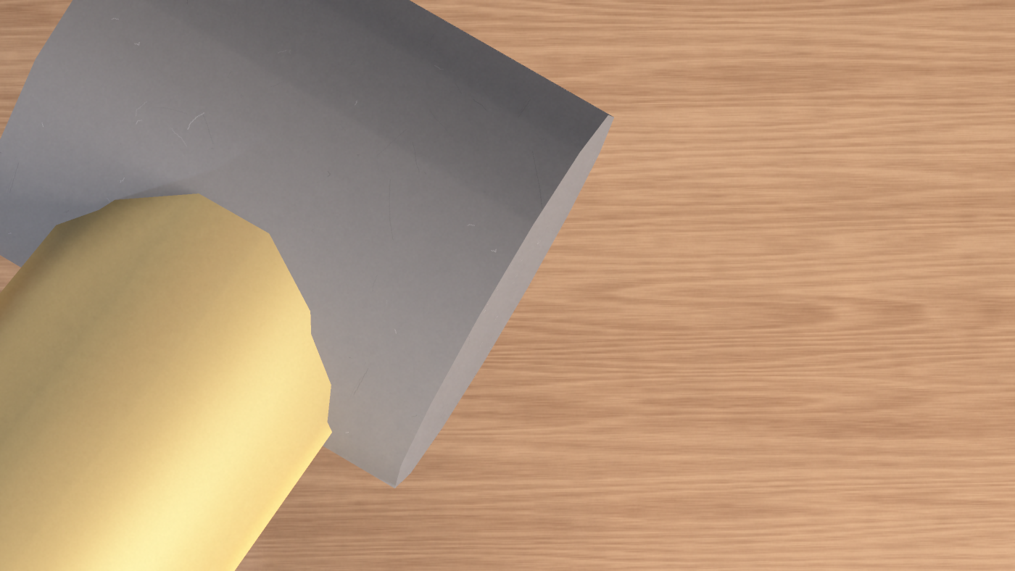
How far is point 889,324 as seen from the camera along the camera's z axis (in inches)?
68.04

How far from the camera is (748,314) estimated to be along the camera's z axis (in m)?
1.729

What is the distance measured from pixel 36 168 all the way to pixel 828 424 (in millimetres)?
1398

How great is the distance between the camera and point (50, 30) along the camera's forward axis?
1.761 metres

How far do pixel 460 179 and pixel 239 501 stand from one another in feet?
0.230

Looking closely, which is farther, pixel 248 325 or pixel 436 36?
pixel 436 36

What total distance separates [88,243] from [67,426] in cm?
3.8

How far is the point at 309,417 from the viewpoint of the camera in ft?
1.219

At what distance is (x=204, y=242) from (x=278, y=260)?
0.044 ft

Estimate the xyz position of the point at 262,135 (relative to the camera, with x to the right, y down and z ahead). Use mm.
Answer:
(-44, -27, 364)

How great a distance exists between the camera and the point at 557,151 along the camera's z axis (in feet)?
1.219

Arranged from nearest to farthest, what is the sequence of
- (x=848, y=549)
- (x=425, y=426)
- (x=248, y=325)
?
(x=248, y=325) < (x=425, y=426) < (x=848, y=549)

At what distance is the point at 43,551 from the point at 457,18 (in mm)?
1455

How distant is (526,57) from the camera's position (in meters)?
1.760

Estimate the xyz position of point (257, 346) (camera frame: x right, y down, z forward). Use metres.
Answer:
(-0.045, 0.011, 0.361)

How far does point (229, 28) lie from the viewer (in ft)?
1.210

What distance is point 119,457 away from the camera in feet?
1.132

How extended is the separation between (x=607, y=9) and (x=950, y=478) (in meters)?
0.500

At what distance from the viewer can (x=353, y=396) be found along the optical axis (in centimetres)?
37.4

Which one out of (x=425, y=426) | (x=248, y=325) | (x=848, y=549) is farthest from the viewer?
(x=848, y=549)

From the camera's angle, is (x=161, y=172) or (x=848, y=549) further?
(x=848, y=549)

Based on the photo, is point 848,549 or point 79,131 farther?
point 848,549

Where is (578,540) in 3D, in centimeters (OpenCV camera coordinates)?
(6.0, 21.5, 170.1)
